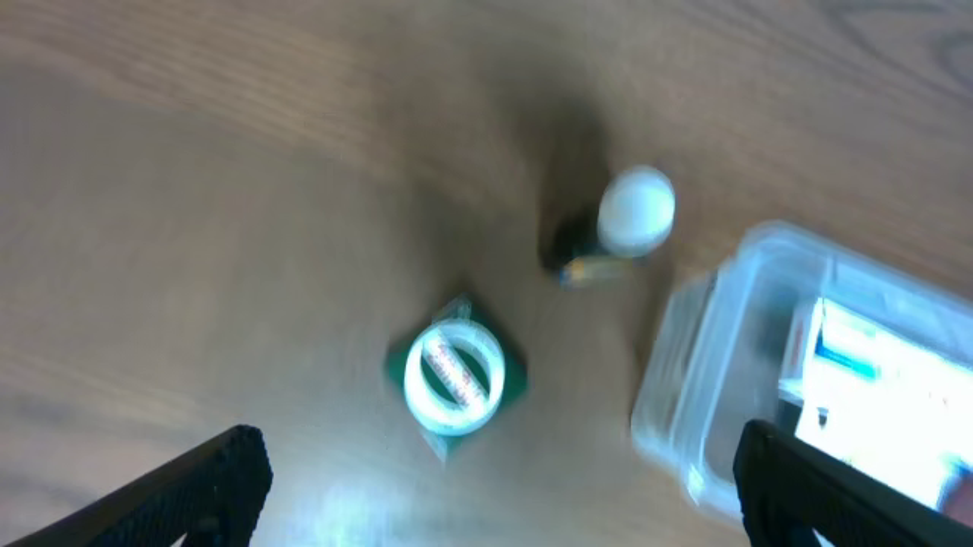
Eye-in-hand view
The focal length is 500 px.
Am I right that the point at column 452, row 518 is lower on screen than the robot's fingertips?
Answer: yes
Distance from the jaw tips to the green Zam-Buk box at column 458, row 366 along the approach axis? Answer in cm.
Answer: 15.9 centimetres
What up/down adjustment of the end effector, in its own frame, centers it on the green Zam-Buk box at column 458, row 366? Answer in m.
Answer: 0.099 metres down
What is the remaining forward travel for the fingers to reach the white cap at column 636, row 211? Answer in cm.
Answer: 13.9 centimetres
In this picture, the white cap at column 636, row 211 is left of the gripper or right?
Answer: right
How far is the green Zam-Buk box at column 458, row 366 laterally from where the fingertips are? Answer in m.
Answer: 0.018 metres left
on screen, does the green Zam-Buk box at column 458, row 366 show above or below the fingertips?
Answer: above
